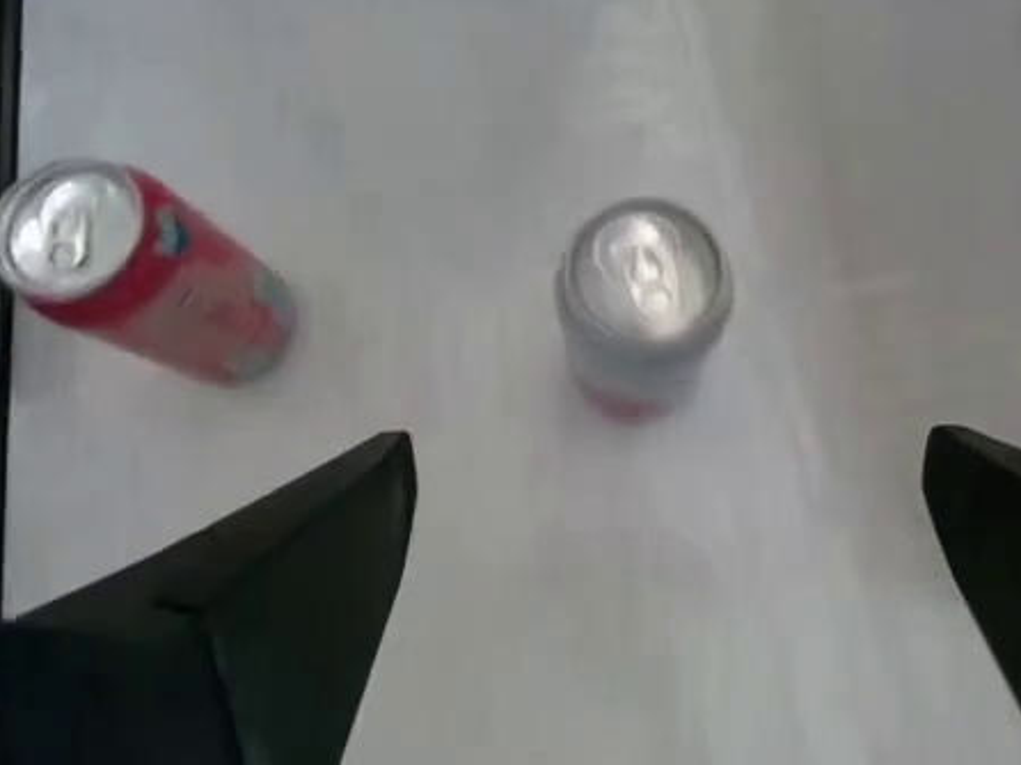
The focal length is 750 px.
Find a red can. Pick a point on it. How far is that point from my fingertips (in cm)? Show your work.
Where the fingertips would meet: at (672, 479), depth ≈ 10.9 cm
Red can: at (133, 269), depth ≈ 26.3 cm
Ahead = object depth − fingertip depth = 26.3 − 10.9 = 15.4 cm
Right of the fingertips ≈ -17.5 cm
Down from the fingertips ≈ -4.8 cm
Distance = √(ahead² + right² + down²) = √(15.4² + (-17.5)² + (-4.8)²) = 23.8 cm
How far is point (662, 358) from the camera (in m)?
0.263
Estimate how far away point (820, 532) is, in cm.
35.2
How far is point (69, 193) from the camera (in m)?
0.267
